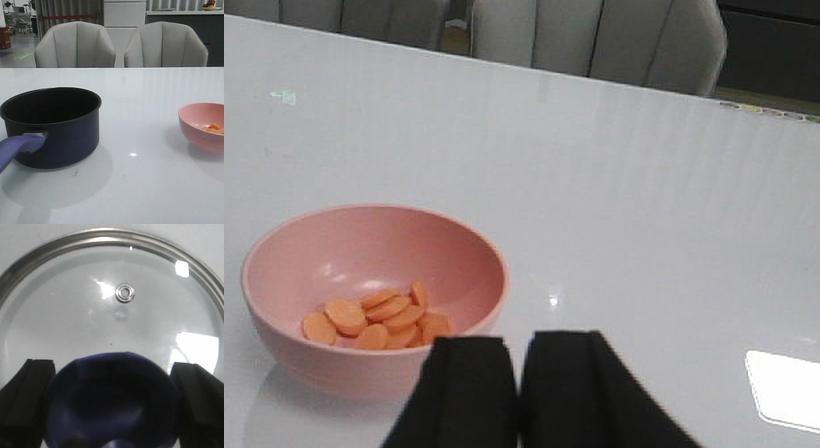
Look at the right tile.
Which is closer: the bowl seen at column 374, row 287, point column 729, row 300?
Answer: Closer: the bowl seen at column 374, row 287
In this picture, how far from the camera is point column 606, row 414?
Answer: I'd say 94 millimetres.
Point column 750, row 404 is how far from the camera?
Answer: 385 millimetres, roughly.
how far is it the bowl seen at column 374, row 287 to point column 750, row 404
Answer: The distance is about 230 millimetres.
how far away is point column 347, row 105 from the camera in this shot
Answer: About 682 millimetres from the camera.
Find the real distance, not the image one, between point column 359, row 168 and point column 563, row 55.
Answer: Somewhere around 790 millimetres.
